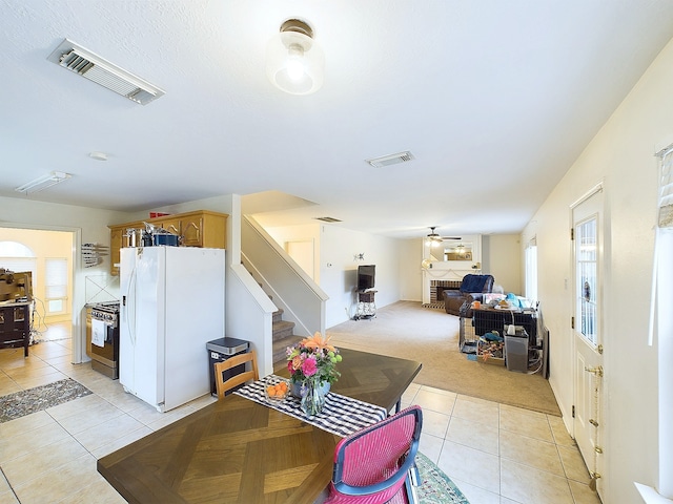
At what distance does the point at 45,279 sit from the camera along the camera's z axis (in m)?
6.97

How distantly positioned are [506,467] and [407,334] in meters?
3.82

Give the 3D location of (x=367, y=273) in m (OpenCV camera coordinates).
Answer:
(0.80, 0.56, 7.39)

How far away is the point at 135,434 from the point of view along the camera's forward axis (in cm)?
257

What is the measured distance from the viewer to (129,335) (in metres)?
3.19

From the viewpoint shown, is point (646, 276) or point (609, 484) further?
point (609, 484)

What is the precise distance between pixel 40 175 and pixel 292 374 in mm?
3254

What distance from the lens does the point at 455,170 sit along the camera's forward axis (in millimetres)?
2686

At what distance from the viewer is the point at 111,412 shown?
115 inches

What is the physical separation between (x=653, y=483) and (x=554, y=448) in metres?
1.42

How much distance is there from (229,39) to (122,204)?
13.6ft

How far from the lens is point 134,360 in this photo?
10.3 feet

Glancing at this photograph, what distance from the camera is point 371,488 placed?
1057 millimetres

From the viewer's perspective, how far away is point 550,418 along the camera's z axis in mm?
2793

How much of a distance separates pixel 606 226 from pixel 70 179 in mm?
4534

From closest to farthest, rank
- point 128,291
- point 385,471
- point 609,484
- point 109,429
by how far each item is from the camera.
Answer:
point 385,471 → point 609,484 → point 109,429 → point 128,291

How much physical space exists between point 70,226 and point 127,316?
7.29 ft

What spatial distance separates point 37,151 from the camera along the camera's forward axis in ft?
7.20

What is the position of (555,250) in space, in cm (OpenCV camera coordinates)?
(243, -2, 316)

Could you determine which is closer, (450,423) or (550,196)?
(450,423)

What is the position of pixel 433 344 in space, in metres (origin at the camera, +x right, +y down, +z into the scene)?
(1.77, 1.69, 5.19)

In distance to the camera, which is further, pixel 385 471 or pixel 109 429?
pixel 109 429

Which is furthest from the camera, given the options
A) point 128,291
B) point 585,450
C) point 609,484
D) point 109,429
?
point 128,291
